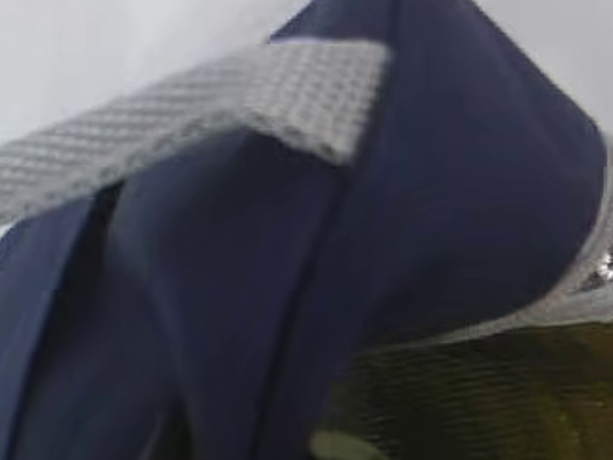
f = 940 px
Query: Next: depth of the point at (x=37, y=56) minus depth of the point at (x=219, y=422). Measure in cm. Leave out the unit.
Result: 30.6
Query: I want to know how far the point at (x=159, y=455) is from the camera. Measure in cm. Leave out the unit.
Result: 10.0
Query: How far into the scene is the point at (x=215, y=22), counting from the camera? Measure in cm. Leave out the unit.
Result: 42.9
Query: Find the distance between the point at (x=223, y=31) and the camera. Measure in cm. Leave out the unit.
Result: 42.7
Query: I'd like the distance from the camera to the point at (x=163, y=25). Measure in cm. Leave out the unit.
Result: 42.2
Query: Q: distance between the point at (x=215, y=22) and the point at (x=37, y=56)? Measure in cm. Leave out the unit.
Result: 8.3
